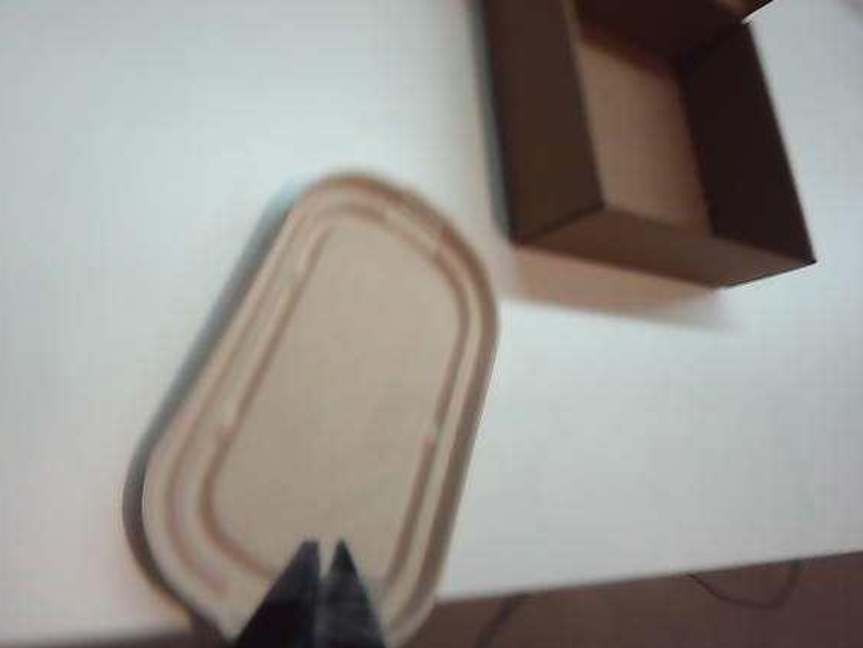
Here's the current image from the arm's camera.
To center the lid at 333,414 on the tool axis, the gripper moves 2 centimetres left and 10 centimetres down.
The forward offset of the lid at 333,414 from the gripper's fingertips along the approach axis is 15 centimetres.
